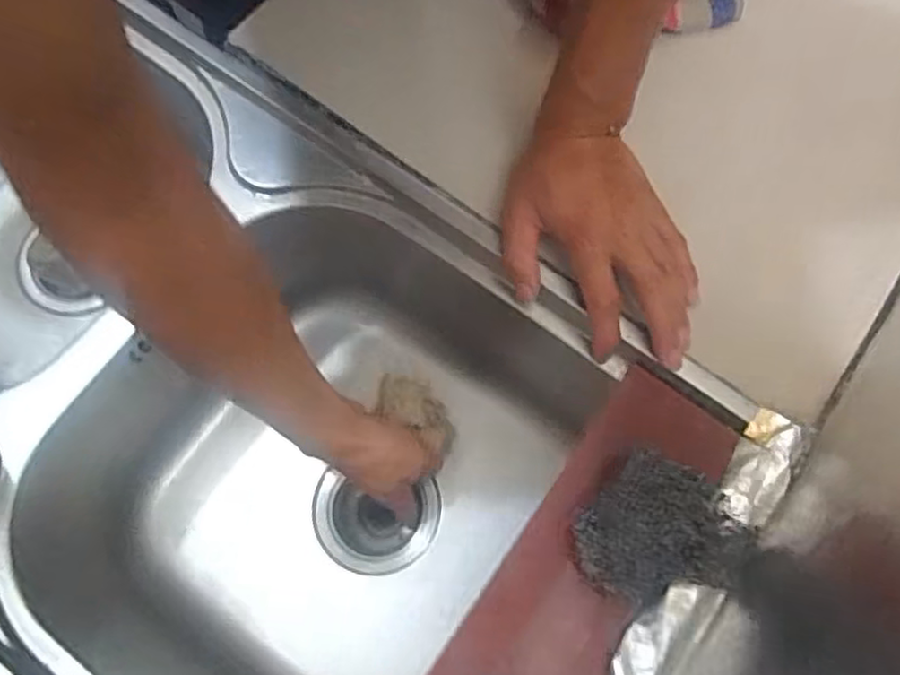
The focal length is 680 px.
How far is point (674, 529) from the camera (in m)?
0.385
